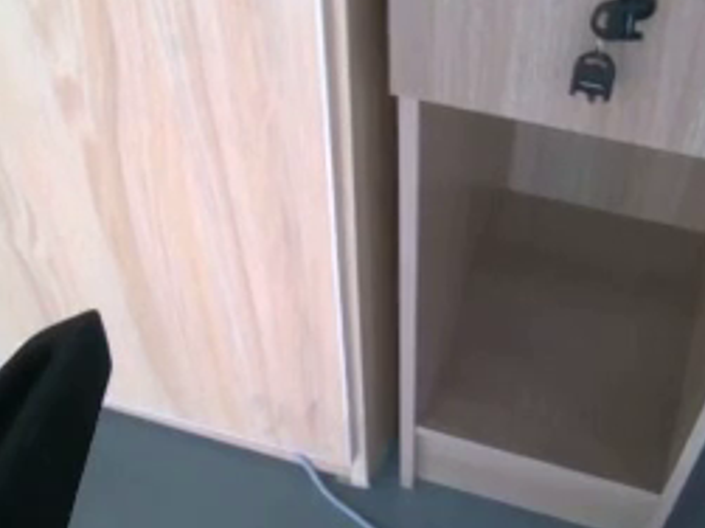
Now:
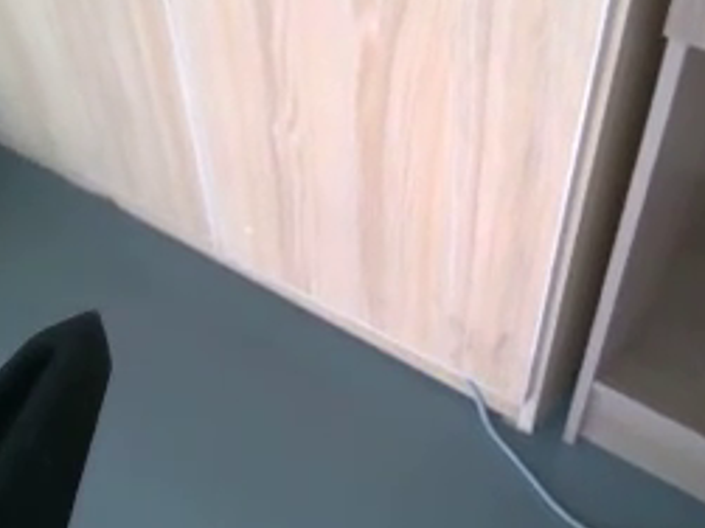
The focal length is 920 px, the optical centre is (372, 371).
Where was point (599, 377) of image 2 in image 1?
[421, 422]
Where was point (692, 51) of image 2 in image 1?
[424, 105]
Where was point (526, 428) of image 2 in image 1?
[361, 483]
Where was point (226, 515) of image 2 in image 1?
out of view
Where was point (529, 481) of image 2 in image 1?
out of view
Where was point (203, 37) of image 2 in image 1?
out of view
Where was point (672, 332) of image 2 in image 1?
[482, 357]
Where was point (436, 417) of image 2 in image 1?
[266, 491]
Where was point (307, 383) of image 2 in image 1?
[123, 486]
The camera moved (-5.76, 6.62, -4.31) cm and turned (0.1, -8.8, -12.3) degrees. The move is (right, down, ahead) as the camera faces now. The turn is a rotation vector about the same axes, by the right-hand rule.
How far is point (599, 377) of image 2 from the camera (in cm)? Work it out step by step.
In image 1: (421, 422)
Lens distortion: small
Corrected for the turn = (421, 422) rotated by (-0.1, 8.8, 12.3) degrees = (551, 449)
Parallax in y = 449 - 377 = 72 px
Pixels from centre = 449 - 371 = 78 px
Depth = (focal length * move down - pixels from centre * move ahead) / parallax = (920 * 6.62 - 78 * (-4.31)) / 72 = (6090.4 - (-336.18)) / 72 = 6426.58 / 72 = 89.3 cm
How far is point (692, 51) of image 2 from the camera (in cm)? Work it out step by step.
In image 1: (424, 105)
Lens distortion: small
Corrected for the turn = (424, 105) rotated by (-0.1, 8.8, 12.3) degrees = (624, 133)
Parallax in y = 133 - 51 = 82 px
Pixels from centre = 133 - 371 = -238 px
Depth = (focal length * move down - pixels from centre * move ahead) / parallax = (920 * 6.62 - (-238) * (-4.31)) / 82 = (6090.4 - 1025.78) / 82 = 5064.62 / 82 = 61.8 cm
